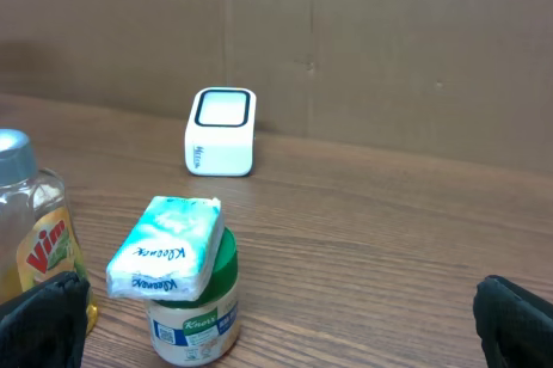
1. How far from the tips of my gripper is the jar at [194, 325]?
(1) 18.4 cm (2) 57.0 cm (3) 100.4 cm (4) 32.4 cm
1
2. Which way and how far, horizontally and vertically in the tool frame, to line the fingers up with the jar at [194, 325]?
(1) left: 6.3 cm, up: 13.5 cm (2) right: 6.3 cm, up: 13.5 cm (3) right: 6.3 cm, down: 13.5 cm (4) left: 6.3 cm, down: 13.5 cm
4
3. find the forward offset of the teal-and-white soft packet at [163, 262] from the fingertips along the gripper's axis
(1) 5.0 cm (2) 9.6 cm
2
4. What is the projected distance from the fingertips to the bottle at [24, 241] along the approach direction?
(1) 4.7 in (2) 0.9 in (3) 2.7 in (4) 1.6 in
1
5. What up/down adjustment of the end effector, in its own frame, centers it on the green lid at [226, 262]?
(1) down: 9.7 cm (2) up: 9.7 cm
1
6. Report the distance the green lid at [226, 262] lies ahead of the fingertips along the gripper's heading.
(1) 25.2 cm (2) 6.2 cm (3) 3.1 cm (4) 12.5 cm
4
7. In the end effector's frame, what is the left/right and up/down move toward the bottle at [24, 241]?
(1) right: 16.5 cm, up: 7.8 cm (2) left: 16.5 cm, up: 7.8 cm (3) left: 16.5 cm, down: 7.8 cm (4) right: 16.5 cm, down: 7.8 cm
3
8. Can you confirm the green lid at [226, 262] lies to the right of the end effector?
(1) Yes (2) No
2
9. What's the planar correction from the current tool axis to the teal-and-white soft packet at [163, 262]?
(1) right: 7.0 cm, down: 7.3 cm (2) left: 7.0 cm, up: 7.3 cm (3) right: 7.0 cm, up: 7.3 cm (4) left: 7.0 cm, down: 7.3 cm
4
